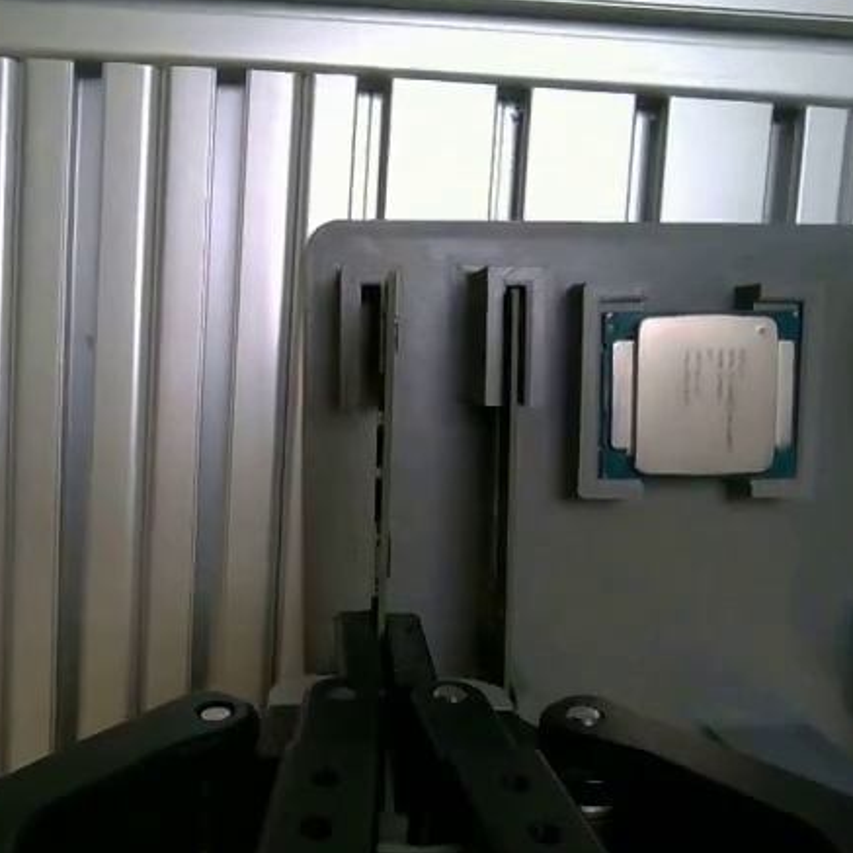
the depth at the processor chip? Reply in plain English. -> Depth: 20.2cm.
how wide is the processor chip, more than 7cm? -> no
